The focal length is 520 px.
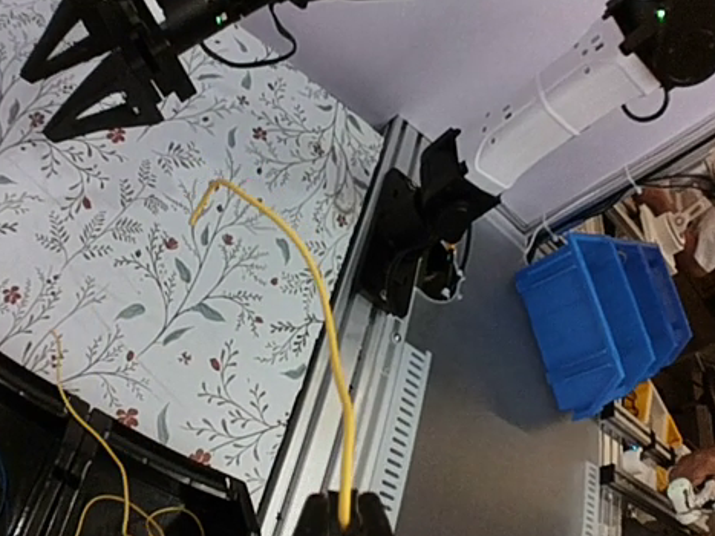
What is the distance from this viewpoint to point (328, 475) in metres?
0.421

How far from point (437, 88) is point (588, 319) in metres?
0.369

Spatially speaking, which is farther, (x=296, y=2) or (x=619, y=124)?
(x=619, y=124)

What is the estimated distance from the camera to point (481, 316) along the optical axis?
64.4 centimetres

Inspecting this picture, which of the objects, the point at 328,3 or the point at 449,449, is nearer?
the point at 449,449

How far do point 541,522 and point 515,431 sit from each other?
122 millimetres

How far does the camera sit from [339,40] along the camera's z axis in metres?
0.649

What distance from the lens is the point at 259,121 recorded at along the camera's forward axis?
1.803ft

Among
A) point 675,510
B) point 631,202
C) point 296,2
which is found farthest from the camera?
point 631,202

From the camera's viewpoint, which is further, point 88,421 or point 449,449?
point 449,449

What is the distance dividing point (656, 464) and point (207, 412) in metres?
0.813

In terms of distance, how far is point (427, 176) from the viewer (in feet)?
1.649

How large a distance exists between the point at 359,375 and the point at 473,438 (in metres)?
0.164

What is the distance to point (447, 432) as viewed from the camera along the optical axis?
0.526m

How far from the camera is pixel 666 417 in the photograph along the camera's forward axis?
3.960ft

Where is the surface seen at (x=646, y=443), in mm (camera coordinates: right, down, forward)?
(496, 303, 769)

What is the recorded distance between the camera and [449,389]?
55.5 centimetres

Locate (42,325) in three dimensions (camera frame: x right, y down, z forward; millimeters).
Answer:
(-225, 43, 326)

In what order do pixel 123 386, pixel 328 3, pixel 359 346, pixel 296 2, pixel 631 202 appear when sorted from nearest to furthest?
pixel 296 2 → pixel 123 386 → pixel 359 346 → pixel 328 3 → pixel 631 202

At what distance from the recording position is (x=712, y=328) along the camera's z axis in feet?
12.826

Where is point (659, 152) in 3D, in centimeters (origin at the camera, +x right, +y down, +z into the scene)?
(42.4, -15.8, 63.7)

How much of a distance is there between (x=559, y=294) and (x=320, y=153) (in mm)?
364

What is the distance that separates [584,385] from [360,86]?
509 mm
